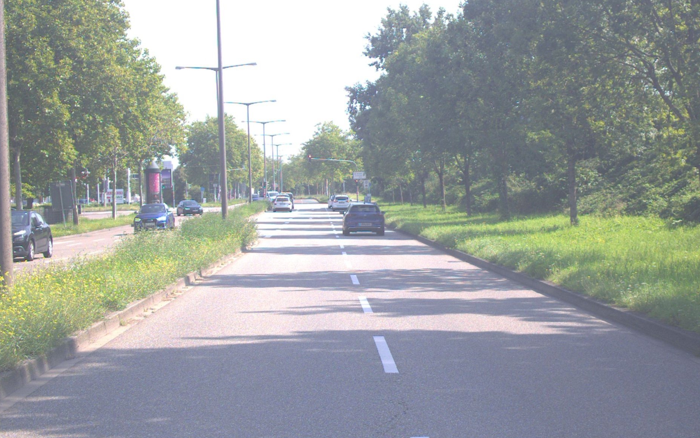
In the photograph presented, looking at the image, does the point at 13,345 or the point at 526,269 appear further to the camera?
the point at 526,269

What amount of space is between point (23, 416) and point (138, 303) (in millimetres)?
7371

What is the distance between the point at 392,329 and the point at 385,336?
0.71 m

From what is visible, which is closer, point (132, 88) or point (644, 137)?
point (644, 137)

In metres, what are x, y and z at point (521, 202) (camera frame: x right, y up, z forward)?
(9.02, 0.88, 67.69)

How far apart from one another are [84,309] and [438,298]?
8.04 meters

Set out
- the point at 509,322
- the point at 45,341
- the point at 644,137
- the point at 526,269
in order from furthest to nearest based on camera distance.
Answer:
the point at 644,137
the point at 526,269
the point at 509,322
the point at 45,341

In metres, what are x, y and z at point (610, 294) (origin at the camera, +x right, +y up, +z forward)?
(3.54, -1.02, 17.52)

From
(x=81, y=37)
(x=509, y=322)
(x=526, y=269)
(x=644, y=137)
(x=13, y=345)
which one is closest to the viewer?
(x=13, y=345)

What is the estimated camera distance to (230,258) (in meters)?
29.8

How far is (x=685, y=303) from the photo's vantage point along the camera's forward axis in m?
14.7

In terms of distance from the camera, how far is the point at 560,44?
24841 millimetres

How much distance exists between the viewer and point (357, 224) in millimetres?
54779

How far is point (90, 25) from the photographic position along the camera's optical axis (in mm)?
62571

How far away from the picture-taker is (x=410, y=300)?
63.7ft

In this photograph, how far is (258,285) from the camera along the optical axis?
2258cm

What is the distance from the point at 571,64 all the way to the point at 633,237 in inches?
305

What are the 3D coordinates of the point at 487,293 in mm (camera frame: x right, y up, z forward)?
(2237, -1197, 20820)

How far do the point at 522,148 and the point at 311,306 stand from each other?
123ft

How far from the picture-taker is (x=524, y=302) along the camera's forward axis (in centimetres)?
1912

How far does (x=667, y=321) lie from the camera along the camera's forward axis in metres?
14.5

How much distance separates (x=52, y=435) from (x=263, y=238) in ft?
116
